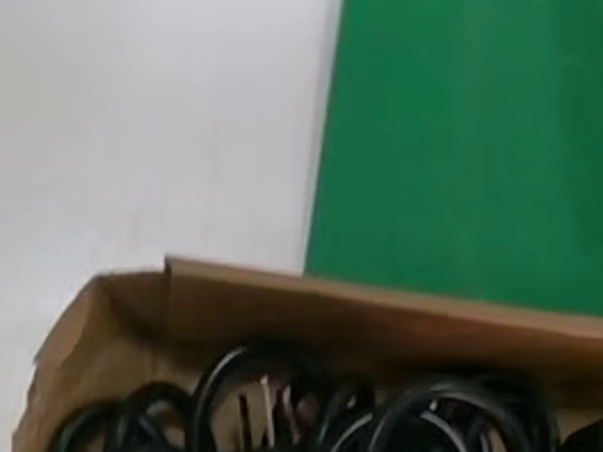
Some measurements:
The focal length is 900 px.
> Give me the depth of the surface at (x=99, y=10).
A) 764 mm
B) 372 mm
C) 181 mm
B)
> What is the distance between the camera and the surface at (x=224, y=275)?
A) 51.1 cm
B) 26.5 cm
B)
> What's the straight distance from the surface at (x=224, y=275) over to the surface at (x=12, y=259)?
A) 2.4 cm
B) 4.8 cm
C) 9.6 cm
C)
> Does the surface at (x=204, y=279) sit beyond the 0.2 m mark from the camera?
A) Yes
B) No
A)
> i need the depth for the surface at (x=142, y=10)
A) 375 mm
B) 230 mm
A)
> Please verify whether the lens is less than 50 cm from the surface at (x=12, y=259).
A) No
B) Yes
B)
